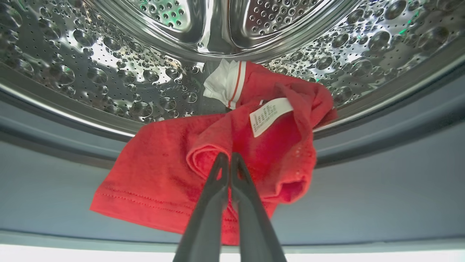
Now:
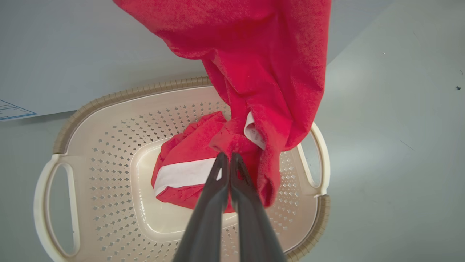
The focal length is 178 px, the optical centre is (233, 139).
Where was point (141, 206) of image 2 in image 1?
out of view
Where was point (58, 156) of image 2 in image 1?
out of view
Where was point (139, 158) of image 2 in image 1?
out of view
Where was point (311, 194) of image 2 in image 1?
out of view
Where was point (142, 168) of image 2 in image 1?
out of view
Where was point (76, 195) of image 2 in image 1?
out of view
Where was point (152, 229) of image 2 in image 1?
out of view
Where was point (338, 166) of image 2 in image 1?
out of view
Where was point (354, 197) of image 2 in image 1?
out of view
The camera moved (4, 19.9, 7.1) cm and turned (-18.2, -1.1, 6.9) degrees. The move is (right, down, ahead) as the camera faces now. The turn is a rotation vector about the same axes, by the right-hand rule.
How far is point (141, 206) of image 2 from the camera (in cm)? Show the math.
Match in image 1: out of view, so can't triangulate
Depth ~ 29.3 cm
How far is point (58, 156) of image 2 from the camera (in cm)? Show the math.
Match in image 1: out of view, so can't triangulate
Depth ~ 17.5 cm
